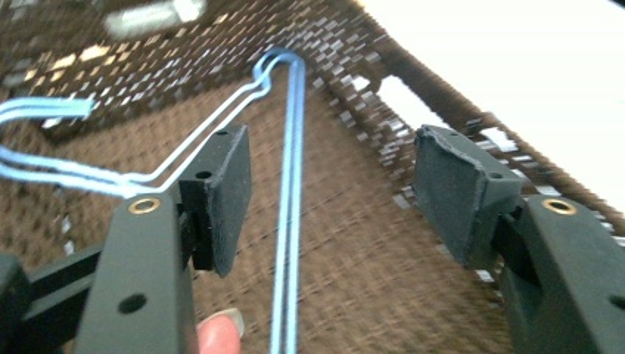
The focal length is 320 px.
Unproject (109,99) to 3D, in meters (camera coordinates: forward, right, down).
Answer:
(0.291, -0.186, -0.071)

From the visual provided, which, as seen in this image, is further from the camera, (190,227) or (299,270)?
(299,270)

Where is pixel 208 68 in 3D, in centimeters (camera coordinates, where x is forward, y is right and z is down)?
(32.8, -10.7, -11.2)

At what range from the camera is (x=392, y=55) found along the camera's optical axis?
0.758ft

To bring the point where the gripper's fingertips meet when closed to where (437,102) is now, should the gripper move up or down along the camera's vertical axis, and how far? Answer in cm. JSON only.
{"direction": "up", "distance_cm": 4.5}

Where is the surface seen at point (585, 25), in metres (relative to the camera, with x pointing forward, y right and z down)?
(0.470, 0.404, -0.224)

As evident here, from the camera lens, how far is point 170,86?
31.7cm

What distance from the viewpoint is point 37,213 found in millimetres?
206

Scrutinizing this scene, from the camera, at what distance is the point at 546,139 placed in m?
0.339

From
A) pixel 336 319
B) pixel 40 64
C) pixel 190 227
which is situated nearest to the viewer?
pixel 190 227

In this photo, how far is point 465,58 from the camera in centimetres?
40.3

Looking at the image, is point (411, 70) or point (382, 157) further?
point (382, 157)

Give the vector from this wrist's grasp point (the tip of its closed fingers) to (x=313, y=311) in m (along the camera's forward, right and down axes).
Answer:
(0.115, -0.004, 0.099)

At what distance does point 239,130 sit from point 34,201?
0.192 m

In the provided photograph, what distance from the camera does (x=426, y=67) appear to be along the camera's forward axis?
21.1 cm

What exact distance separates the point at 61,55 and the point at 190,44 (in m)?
0.101

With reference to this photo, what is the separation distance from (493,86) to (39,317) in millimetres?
437

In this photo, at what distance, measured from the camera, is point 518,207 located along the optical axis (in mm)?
80

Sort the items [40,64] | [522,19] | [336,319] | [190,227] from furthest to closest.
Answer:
[522,19] > [40,64] > [336,319] > [190,227]

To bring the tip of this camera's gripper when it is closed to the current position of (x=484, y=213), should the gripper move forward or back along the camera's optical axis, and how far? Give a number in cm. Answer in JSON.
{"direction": "back", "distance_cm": 2.5}

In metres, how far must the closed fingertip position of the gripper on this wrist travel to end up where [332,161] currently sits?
0.186

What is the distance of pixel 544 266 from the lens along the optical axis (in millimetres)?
63

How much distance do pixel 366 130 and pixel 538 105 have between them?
0.754 feet

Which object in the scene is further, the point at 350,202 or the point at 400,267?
the point at 350,202

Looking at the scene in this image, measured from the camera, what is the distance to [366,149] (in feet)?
0.981

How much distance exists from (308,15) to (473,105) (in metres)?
0.185
